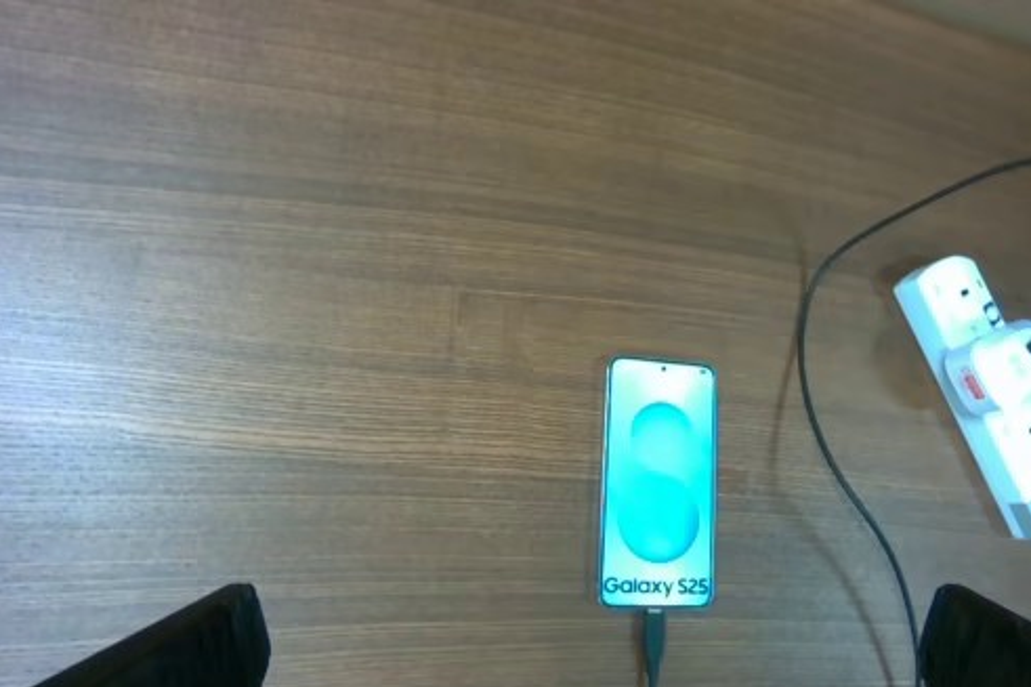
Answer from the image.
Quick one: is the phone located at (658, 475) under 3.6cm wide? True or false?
False

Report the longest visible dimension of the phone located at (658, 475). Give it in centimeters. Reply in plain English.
It measures roughly 14.5cm.

